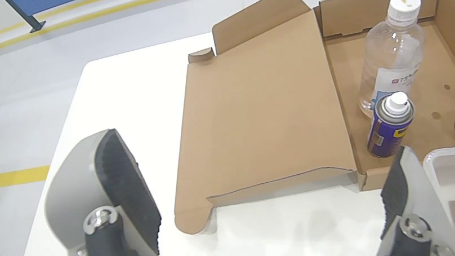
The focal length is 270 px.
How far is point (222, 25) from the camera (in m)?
0.51
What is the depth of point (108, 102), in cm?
55.9
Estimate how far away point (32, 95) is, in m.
2.00
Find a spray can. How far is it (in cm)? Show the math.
Position in the image: (392, 109)
Opposite edges: (373, 121), (407, 127)
Apparent size = √((407 − 373)² + (127 − 121)²) = 35 px
True size ≈ 3.8 cm
Distance from the camera = focal length × true size / apparent size = 270 × 3.8 / 35 = 29.3 cm
